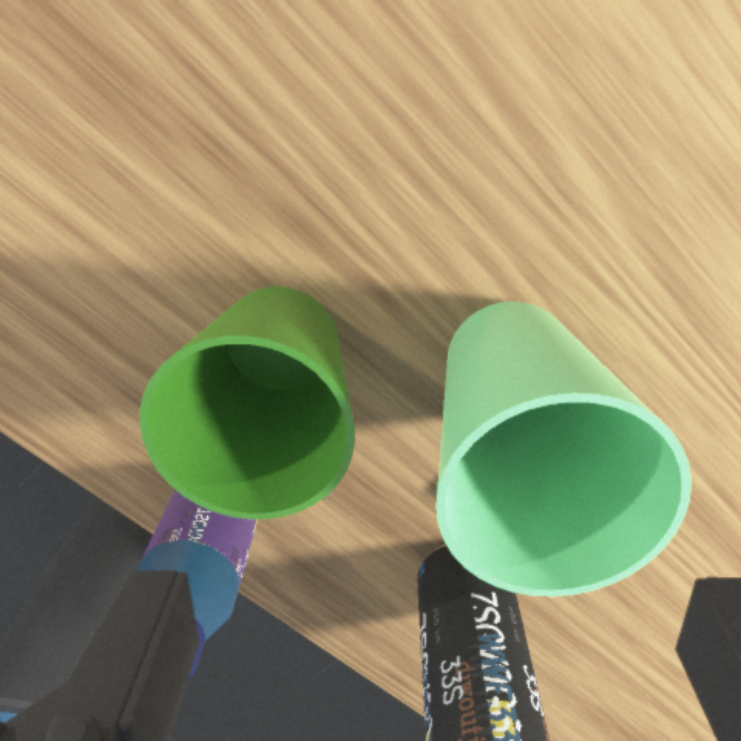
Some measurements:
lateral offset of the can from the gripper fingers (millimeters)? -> 30 millimeters to the right
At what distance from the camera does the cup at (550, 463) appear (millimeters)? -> ~288 millimeters
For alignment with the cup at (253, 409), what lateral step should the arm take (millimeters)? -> 72 millimeters to the left
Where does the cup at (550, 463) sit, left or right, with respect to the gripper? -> right
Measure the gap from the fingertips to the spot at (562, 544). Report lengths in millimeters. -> ~138 millimeters
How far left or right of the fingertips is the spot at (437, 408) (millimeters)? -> 15 millimeters to the right
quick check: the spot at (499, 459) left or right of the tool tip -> right
